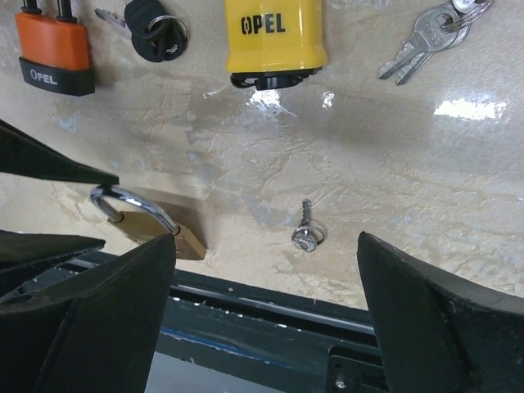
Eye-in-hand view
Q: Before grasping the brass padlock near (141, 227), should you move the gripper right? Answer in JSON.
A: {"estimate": false}
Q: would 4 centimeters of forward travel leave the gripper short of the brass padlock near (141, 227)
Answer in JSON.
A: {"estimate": true}
